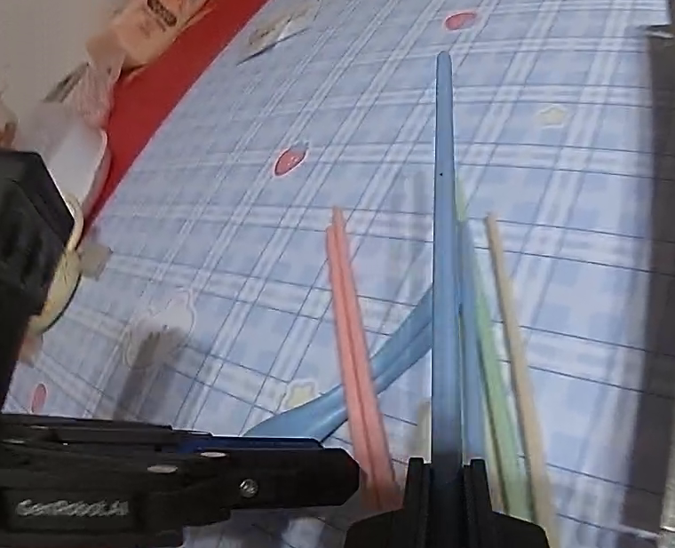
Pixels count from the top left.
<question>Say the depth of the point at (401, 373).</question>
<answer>Maybe 0.224 meters.</answer>
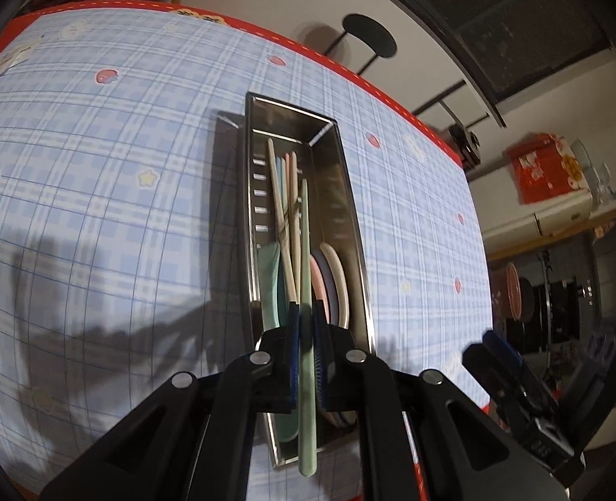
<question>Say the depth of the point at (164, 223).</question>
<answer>Maybe 0.154 meters.</answer>
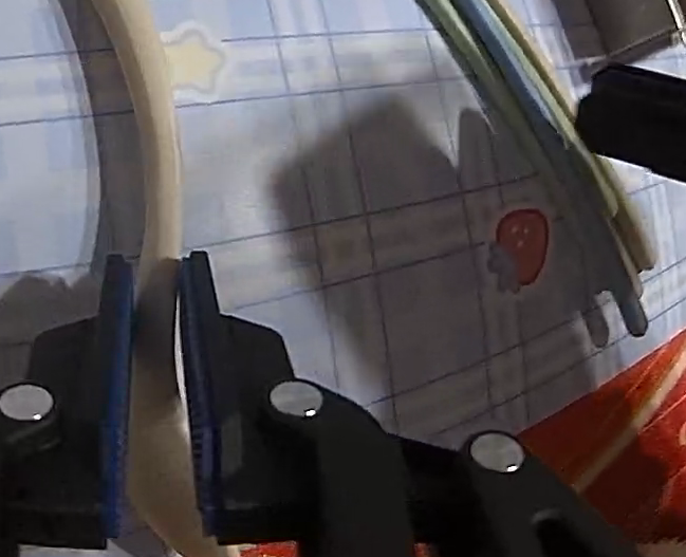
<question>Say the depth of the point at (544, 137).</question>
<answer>Maybe 0.203 meters.</answer>
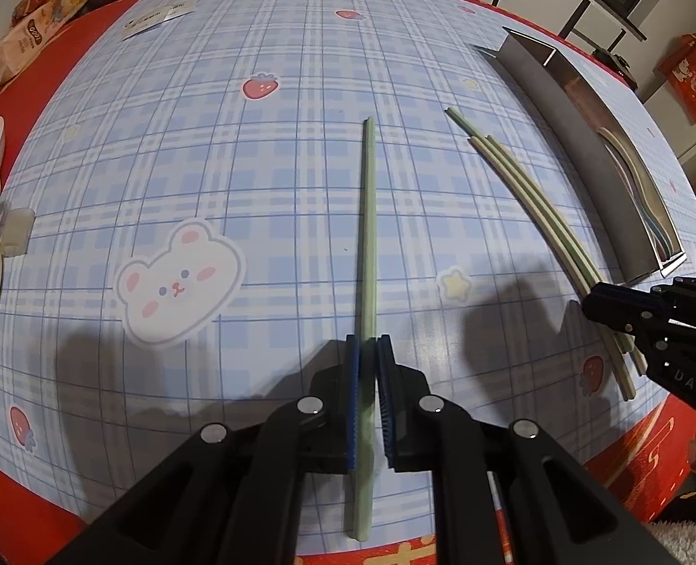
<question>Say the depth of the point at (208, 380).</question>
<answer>Maybe 0.116 meters.</answer>
